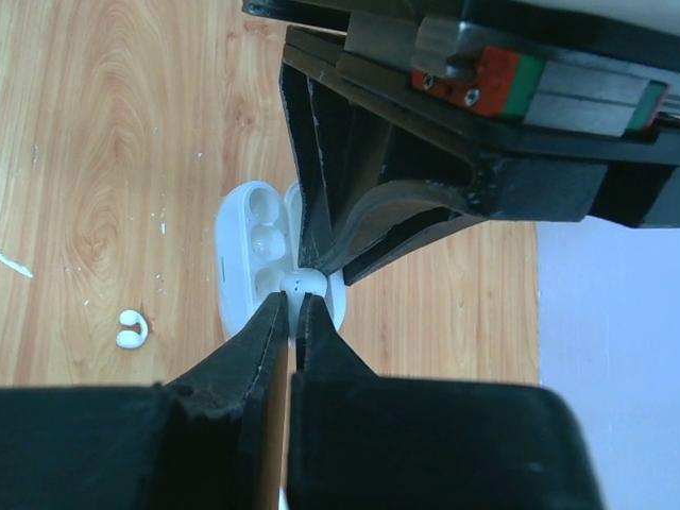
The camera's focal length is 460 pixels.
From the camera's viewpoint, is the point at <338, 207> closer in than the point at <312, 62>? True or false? False
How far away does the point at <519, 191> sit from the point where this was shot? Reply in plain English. Its depth is about 0.07m.
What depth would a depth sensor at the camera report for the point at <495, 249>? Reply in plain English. I'd estimate 0.58m.
